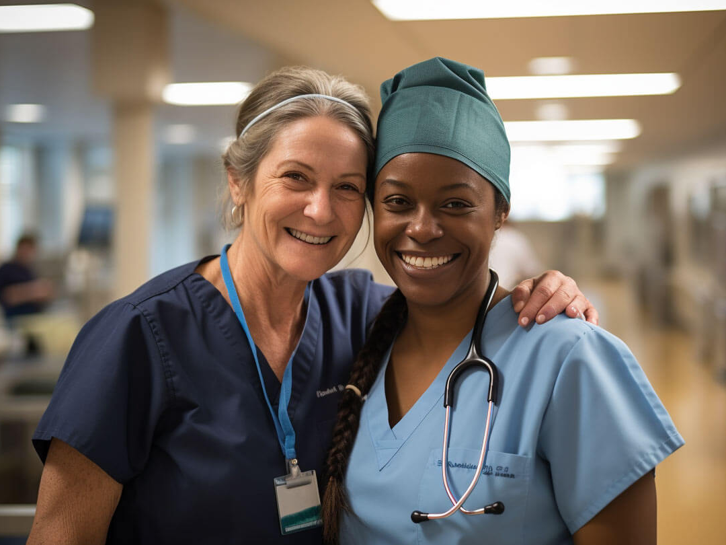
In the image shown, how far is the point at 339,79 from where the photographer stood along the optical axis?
4.89ft

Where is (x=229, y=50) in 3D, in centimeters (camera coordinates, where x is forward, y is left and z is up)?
(557, 104, 173)

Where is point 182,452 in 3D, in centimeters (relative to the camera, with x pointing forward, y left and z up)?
(133, 33, -33)

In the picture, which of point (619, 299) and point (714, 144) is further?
point (619, 299)

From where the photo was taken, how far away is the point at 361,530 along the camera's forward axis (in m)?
1.34

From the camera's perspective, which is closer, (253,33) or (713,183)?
(253,33)

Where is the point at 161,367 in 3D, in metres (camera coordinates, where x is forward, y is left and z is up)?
(1.34, 0.37, -0.18)

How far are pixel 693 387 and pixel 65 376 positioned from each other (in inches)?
275

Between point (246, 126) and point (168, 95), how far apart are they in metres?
6.46

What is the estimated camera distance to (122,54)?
14.0 ft

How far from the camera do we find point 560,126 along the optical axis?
7.88 metres

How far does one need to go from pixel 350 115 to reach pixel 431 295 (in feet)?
1.29

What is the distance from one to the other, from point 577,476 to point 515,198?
18357 mm

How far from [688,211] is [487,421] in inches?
455

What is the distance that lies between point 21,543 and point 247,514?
1.55m

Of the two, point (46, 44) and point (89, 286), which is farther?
point (89, 286)

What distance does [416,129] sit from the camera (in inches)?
51.0

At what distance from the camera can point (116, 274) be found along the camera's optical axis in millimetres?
4666

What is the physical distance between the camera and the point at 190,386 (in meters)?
1.36

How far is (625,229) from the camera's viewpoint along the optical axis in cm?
1928

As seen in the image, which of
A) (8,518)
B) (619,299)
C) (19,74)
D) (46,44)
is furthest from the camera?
(619,299)

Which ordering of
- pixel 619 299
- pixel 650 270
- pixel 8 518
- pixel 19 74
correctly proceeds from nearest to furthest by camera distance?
pixel 8 518 < pixel 19 74 < pixel 650 270 < pixel 619 299

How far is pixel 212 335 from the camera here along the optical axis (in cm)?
143
